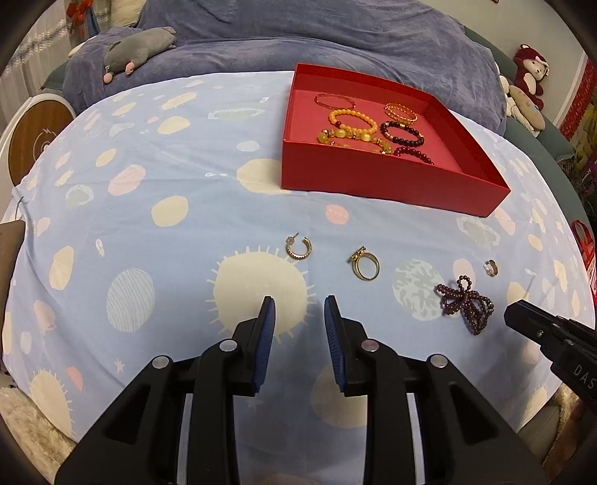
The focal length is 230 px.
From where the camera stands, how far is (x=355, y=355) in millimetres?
76

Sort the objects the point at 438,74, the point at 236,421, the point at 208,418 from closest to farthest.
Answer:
the point at 208,418 → the point at 236,421 → the point at 438,74

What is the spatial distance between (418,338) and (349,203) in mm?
121

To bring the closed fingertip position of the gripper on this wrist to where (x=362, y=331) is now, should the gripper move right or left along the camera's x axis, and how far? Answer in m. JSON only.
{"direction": "right", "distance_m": 0.028}

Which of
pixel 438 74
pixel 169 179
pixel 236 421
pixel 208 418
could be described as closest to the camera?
pixel 208 418

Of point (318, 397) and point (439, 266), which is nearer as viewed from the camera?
point (318, 397)

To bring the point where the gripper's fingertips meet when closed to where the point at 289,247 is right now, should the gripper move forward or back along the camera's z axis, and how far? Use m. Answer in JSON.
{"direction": "forward", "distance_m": 0.031}

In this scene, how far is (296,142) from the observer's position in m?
0.149

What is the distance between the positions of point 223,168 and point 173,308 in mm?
132

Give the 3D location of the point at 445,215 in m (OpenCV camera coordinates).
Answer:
(0.147, -0.027, 0.197)

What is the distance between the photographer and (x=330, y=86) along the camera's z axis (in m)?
0.304

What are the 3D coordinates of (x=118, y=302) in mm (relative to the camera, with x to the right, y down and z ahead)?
(-130, 43, 124)

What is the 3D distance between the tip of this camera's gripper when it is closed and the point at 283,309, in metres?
0.014

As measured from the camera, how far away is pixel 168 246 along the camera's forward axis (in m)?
0.152

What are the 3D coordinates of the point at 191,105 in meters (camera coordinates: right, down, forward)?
(-0.160, -0.203, 0.270)

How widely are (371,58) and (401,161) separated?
0.909 meters

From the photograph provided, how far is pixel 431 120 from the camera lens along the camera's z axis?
1.002ft

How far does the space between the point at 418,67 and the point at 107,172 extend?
1.265 metres

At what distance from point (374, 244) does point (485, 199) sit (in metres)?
0.145

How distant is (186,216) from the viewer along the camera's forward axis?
16.7cm

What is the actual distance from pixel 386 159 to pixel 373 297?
101 millimetres

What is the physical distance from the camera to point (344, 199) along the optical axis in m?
0.190

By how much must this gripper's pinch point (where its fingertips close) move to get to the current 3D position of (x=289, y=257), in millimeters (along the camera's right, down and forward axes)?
(-6, -24, 28)

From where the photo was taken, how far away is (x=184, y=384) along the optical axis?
0.064 meters

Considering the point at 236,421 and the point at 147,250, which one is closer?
the point at 236,421

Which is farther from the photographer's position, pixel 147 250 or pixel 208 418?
pixel 147 250

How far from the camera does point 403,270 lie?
0.161 meters
